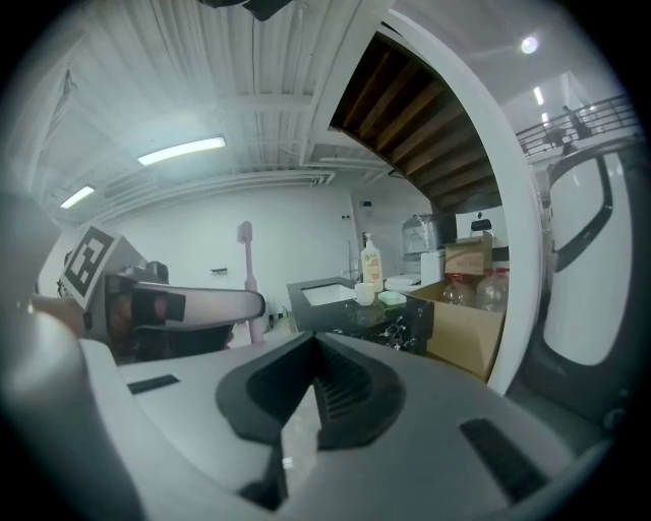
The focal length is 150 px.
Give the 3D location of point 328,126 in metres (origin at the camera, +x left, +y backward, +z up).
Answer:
(-0.056, -1.569, 1.647)

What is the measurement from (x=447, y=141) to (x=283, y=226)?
267.8cm

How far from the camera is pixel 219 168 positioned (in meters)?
2.077

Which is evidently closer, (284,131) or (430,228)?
(430,228)

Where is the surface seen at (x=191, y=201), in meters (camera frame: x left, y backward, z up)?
(2.426, -2.228, 1.052)

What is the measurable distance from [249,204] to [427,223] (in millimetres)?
2753

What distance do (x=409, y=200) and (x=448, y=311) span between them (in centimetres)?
377.7

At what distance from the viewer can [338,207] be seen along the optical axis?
9.815 feet

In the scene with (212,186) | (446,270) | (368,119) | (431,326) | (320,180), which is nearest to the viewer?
(431,326)

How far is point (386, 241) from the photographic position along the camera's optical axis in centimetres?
326.9

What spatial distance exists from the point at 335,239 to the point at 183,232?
284.5 centimetres

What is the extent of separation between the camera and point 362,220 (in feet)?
10.283

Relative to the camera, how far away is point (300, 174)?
241.0 centimetres

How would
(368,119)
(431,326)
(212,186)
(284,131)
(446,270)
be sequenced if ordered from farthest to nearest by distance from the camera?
(212,186), (284,131), (368,119), (446,270), (431,326)

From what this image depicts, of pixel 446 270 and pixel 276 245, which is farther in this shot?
pixel 276 245

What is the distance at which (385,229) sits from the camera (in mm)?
3277

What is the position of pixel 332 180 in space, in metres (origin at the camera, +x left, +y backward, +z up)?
(-0.175, -2.953, 1.609)

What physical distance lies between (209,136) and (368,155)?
99.85 inches

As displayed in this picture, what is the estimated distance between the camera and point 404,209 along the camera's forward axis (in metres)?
3.454

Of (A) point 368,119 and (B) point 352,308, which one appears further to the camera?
(A) point 368,119

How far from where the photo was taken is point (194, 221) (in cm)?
225.2

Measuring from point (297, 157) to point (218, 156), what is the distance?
129.9 centimetres

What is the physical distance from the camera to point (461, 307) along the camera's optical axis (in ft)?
1.761
